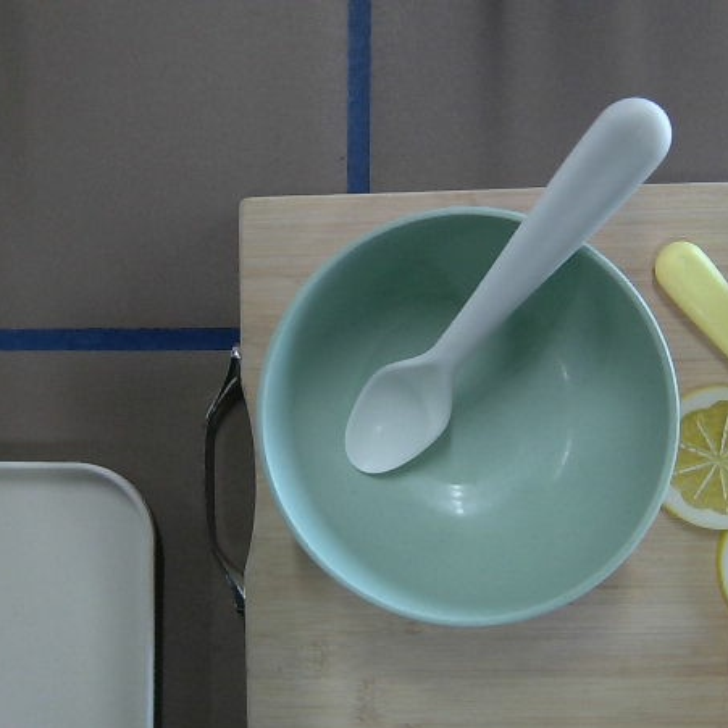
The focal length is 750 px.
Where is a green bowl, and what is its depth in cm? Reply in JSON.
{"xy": [539, 488], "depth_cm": 28.3}
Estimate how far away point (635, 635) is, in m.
0.313
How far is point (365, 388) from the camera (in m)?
0.282
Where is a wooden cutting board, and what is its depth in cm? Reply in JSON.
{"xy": [622, 673], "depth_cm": 31.3}
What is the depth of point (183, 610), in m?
0.335
